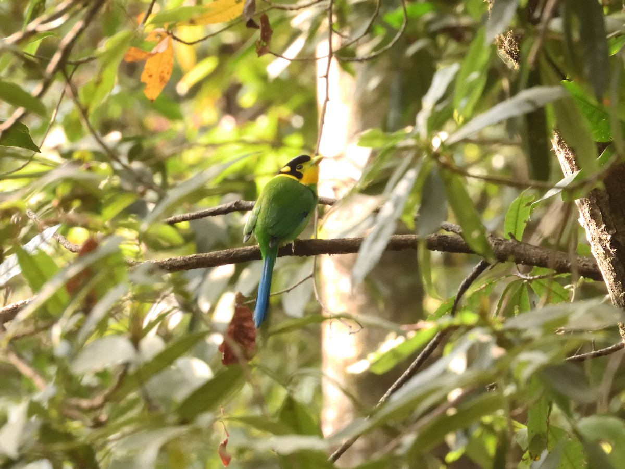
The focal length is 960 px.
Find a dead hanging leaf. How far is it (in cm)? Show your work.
Position in the image: (84, 277)
Opposite edges: (85, 312), (87, 238)
Span in the image = √((87 − 85)² + (312 − 238)²) = 74 px
True span ≈ 8.9 cm
Distance from the camera = focal length × true span ÷ span in the image = 960 × 8.9 ÷ 74 = 115.5 cm
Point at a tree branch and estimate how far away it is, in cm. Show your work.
Position in the image: (396, 243)
Opposite edges: (143, 262), (593, 259)
Span in the image = √((593 − 143)² + (262 − 259)²) = 450 px
True span ≈ 69.6 cm
Distance from the camera = focal length × true span ÷ span in the image = 960 × 69.6 ÷ 450 = 148.5 cm
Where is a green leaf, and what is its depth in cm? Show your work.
Position in the image: (510, 110)
Opposite edges: (445, 141), (561, 86)
Span in the image = √((561 − 445)² + (141 − 86)²) = 128 px
True span ≈ 14.1 cm
Distance from the camera = focal length × true span ÷ span in the image = 960 × 14.1 ÷ 128 = 105.8 cm
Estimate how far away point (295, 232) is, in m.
2.14
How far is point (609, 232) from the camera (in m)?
1.39
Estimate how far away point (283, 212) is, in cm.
213.6
